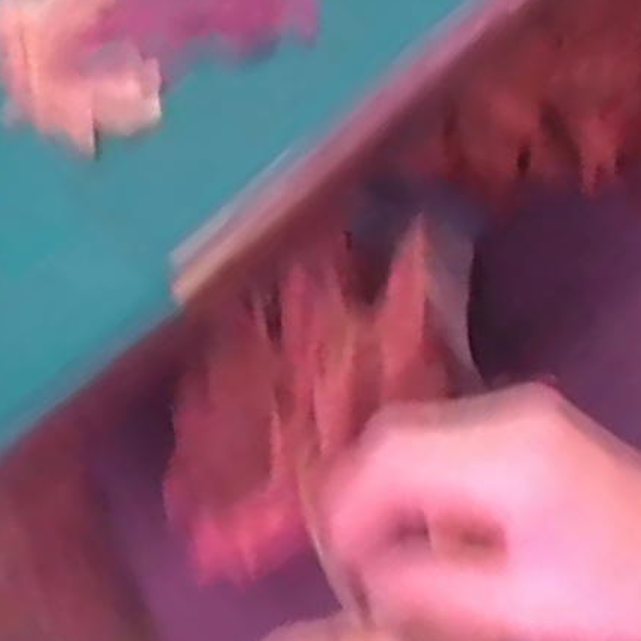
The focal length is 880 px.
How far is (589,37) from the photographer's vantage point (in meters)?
0.79

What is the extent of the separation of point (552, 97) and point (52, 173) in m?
0.62

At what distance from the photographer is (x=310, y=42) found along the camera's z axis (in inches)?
12.83

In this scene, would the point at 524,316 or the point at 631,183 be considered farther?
the point at 631,183

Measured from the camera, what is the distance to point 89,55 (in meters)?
0.32

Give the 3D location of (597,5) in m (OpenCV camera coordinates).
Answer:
(0.244, -0.278, 0.769)

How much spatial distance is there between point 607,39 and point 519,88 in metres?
0.09

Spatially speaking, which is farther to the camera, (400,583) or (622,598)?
(400,583)

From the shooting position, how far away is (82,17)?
32.6 cm

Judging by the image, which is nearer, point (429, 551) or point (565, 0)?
point (429, 551)

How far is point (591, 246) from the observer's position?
61.3 cm

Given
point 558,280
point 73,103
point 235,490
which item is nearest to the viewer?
point 73,103

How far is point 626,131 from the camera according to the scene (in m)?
0.81

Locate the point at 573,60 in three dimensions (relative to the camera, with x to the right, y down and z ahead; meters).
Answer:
(0.231, -0.238, 0.798)

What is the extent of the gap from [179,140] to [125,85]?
0.03 meters

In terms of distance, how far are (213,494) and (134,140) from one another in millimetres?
190

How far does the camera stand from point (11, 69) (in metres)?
0.32

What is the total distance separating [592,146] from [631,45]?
0.319ft

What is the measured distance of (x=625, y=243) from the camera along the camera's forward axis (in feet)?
1.99

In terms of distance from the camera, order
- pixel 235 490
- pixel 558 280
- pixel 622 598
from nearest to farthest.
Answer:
1. pixel 622 598
2. pixel 235 490
3. pixel 558 280

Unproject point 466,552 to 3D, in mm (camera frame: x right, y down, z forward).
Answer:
(49, 78, 300)

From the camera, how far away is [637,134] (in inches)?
31.87

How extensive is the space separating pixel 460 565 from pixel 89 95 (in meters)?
0.21
